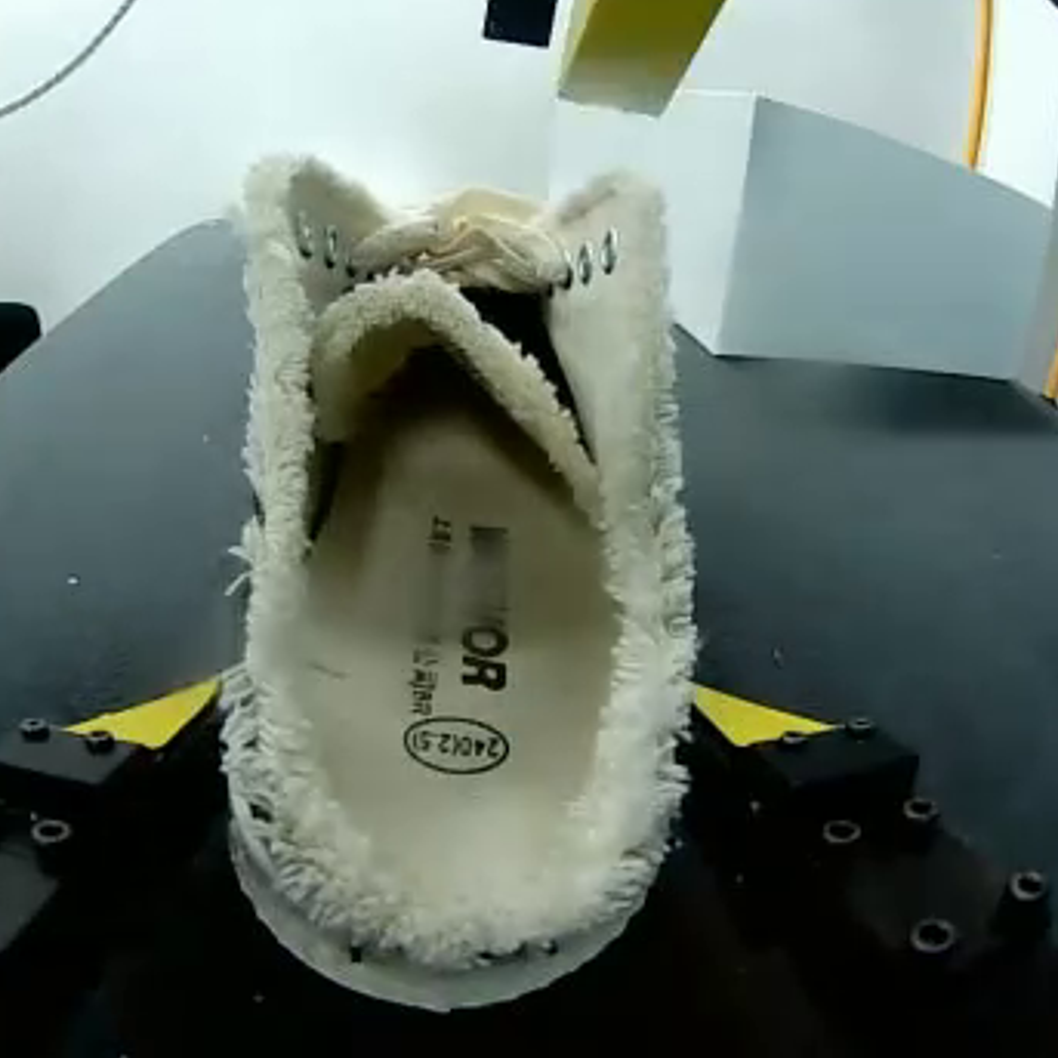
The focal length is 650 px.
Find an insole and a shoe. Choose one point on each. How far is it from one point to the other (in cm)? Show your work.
Insole: at (461, 624), depth ≈ 12.3 cm
Shoe: at (461, 689), depth ≈ 11.0 cm
Offset in the image plane ≈ 0.9 cm
Depth offset = 12.3 - 11.0 = 1.3 cm
Straight-line distance = sqrt(offset in the image plane^2 + depth offset^2) = sqrt(0.9^2 + 1.3^2) = 1.6 cm
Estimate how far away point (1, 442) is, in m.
0.220
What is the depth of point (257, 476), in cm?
10.1
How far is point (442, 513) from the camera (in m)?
0.146
